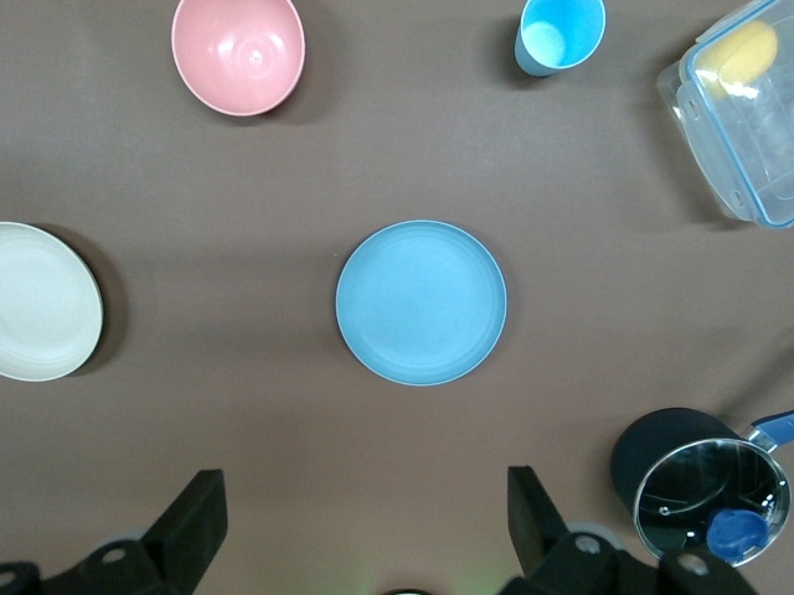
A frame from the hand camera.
With respect to the gripper tips, the lateral displacement of the blue plate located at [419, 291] is 3.9 cm right.
The z-distance from the camera to the blue plate is 57.4 cm.
Aligning the fingers with the blue plate, as seen in the wrist camera, takes a vertical move of 2.1 cm up.
